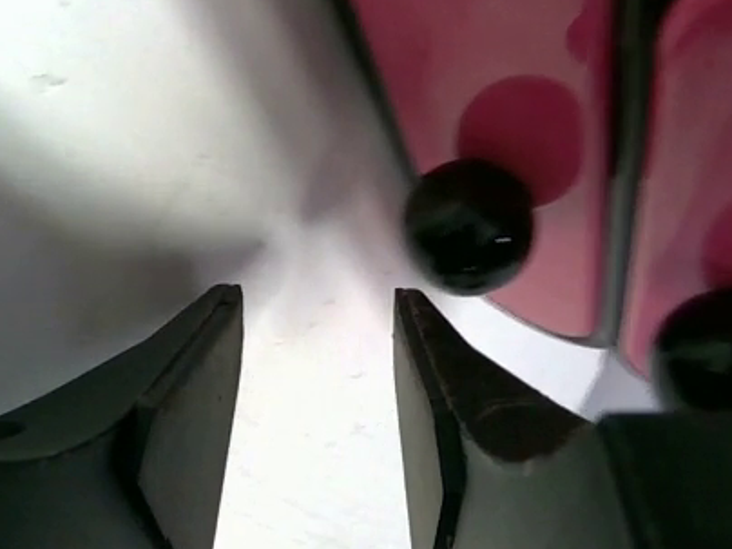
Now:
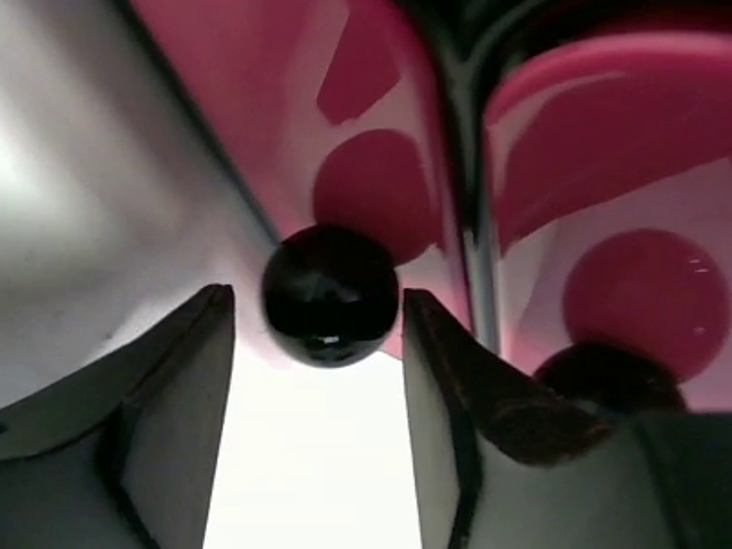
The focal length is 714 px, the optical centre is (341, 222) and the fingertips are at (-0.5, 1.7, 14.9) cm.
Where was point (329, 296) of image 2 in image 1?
[468, 229]
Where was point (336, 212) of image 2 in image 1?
[480, 146]
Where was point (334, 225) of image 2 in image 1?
[476, 159]
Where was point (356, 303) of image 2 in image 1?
[494, 237]
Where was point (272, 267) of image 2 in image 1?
[412, 198]
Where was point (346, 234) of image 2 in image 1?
[487, 168]
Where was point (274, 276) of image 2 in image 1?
[412, 206]
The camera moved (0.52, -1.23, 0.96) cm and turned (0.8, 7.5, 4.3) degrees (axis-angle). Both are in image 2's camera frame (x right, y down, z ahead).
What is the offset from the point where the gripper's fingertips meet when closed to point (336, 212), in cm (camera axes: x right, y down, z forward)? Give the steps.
Match in image 1: (480, 146)
Lens distortion: small
With the camera's turn undone = (480, 146) rotated by (-0.8, -7.5, -4.3) degrees = (379, 151)
Disparity in y = 151 − 212 = -61 px
Pixels from centre = 151 − 222 = -71 px
Depth = (focal length × move down − pixels from centre × move ahead) ÷ disparity = (714 × (-1.23) − (-71) × 0.96) ÷ (-61) = (-878.22 − (-68.16)) ÷ (-61) = -810.06 ÷ (-61) = 13.3 cm
Right of the camera = (x − centre x) × depth ÷ focal length = (336 − 341) × 13.3 ÷ 714 = -0.1 cm
Down from the camera = (y − centre y) × depth ÷ focal length = (212 − 222) × 13.3 ÷ 714 = -0.2 cm
Offset = (right, down, depth) − fingertips = (-0.1, -0.2, 13.3) − (-0.5, 1.7, 14.9) = (0.4, -1.9, -1.6) cm
Between the fingers? no
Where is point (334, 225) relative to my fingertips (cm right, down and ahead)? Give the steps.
Match in image 1: (476, 159)
Lens distortion: small
With the camera's turn undone = (476, 159) rotated by (-0.8, -7.5, -4.3) degrees = (376, 164)
Disparity in y = 164 − 225 = -61 px
Pixels from centre = 164 − 222 = -58 px
Depth = (focal length × move down − pixels from centre × move ahead) ÷ disparity = (714 × (-1.23) − (-58) × 0.96) ÷ (-61) = (-878.22 − (-55.68)) ÷ (-61) = -822.54 ÷ (-61) = 13.5 cm
Right of the camera = (x − centre x) × depth ÷ focal length = (334 − 341) × 13.5 ÷ 714 = -0.1 cm
Down from the camera = (y − centre y) × depth ÷ focal length = (225 − 222) × 13.5 ÷ 714 = 0.1 cm
Offset = (right, down, depth) − fingertips = (-0.1, 0.1, 13.5) − (-0.5, 1.7, 14.9) = (0.4, -1.6, -1.4) cm
Between the fingers? no
